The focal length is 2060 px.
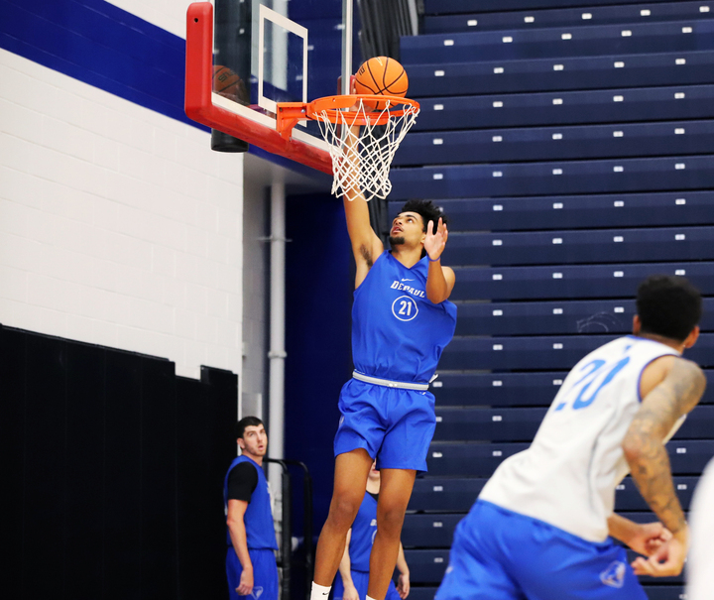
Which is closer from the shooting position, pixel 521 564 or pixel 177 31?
pixel 521 564

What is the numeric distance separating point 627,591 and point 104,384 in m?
7.48

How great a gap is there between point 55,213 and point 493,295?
264 inches

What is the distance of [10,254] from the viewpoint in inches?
465

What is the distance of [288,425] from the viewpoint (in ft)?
60.7

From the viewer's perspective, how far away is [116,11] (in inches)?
544

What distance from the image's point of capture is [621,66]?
1945cm

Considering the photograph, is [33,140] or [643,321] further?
[33,140]

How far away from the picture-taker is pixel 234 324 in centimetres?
1612

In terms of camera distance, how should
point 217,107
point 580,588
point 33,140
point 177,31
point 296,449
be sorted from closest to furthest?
point 580,588 → point 217,107 → point 33,140 → point 177,31 → point 296,449

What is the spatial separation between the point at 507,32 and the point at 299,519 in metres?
5.23

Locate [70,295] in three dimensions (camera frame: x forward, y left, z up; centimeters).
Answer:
(1279, 177, 3)

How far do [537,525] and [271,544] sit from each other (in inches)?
353

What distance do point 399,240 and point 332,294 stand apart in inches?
311

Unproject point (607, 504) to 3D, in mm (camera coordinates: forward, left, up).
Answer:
(5832, -707, -577)

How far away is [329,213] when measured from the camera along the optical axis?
1873cm

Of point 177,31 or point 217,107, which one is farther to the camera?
point 177,31

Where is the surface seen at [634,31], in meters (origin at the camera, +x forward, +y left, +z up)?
(19.98, -2.68, 2.60)

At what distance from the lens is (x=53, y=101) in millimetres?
12594

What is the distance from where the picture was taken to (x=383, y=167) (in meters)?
11.4

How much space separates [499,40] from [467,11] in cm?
178

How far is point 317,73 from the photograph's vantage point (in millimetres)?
12109

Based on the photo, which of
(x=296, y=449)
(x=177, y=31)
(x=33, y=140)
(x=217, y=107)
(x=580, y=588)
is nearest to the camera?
(x=580, y=588)
